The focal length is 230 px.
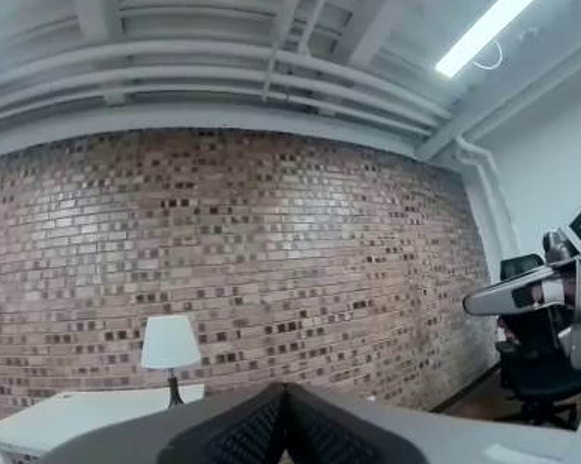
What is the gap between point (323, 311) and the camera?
1307 millimetres

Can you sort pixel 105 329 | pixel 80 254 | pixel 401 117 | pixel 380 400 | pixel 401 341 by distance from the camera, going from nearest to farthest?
pixel 105 329
pixel 80 254
pixel 380 400
pixel 401 341
pixel 401 117

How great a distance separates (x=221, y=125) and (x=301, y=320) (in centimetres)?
145.1

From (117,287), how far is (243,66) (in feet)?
5.30

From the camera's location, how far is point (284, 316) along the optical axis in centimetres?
122.2

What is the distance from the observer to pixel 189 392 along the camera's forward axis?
31.96 inches

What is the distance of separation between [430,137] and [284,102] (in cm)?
154.8

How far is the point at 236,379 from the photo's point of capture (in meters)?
1.01

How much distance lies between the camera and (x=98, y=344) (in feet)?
2.75

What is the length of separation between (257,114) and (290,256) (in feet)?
3.78

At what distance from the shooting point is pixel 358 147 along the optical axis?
6.427ft

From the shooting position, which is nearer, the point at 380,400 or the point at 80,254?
the point at 80,254

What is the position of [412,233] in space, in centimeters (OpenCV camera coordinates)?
(103.5, -1.1, 181.7)

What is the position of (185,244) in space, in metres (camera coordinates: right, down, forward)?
(-0.587, 0.055, 1.188)

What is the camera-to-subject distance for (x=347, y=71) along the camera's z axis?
144.4 centimetres

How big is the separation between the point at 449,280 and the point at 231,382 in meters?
1.99

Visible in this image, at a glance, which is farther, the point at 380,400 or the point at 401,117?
the point at 401,117

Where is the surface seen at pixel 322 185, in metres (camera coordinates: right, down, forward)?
(0.229, -0.342, 1.653)

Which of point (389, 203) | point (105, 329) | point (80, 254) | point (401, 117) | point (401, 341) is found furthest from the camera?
point (401, 117)

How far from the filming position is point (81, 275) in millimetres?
929

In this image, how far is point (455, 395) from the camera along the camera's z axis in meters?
1.42

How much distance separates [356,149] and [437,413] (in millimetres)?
2345

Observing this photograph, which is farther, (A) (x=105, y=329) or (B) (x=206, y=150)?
(B) (x=206, y=150)
